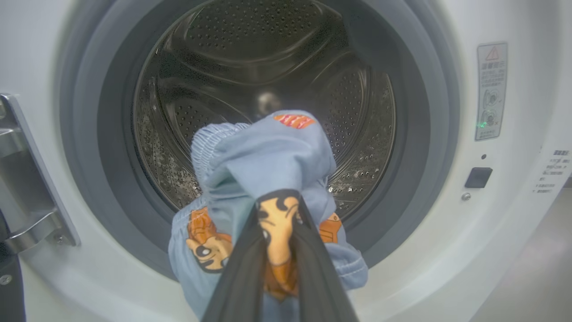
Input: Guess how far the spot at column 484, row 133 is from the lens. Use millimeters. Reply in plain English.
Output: It's roughly 192 millimeters from the lens.
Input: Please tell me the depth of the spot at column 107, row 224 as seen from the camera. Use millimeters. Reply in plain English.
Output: Depth: 196 millimeters.
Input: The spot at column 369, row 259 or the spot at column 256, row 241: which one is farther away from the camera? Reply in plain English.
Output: The spot at column 369, row 259.
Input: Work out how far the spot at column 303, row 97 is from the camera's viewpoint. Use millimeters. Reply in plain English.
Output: Roughly 515 millimeters.
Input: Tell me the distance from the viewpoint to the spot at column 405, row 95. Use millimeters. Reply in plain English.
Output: Somewhere near 201 millimeters.
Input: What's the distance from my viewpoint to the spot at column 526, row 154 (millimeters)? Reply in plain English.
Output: Around 191 millimeters.
